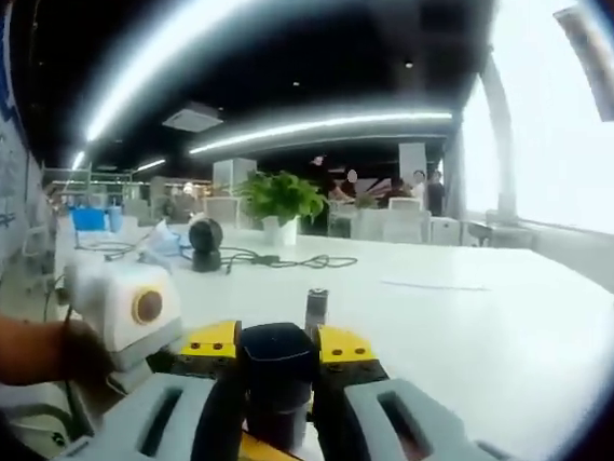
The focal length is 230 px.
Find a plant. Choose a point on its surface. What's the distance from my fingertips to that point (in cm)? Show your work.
Where the fingertips would meet: at (306, 308), depth ~ 12.8 cm
Plant: at (284, 197), depth ~ 90.3 cm
Ahead = object depth - fingertip depth = 90.3 - 12.8 = 77.5 cm
Right of the fingertips ~ -2.3 cm
Down from the fingertips ~ -12.7 cm
Total distance = sqrt(ahead**2 + right**2 + down**2) = sqrt(77.5**2 + (-2.3)**2 + (-12.7)**2) = 78.6 cm
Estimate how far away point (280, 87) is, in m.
2.985
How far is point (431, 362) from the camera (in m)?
0.195
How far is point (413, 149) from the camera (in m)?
4.385
